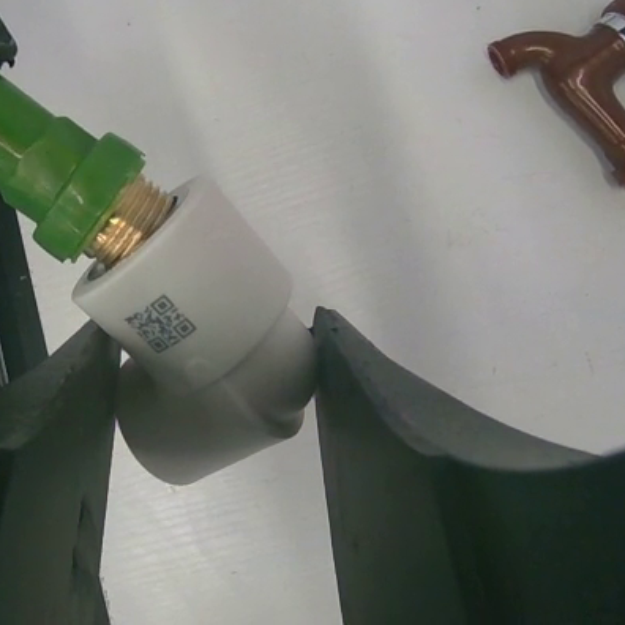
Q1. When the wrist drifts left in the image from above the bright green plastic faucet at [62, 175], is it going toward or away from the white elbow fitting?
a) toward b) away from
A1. b)

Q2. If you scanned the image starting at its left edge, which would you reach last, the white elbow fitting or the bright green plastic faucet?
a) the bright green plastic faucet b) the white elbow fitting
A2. b)

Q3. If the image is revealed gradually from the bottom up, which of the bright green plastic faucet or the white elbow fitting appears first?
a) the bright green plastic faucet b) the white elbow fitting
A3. b)

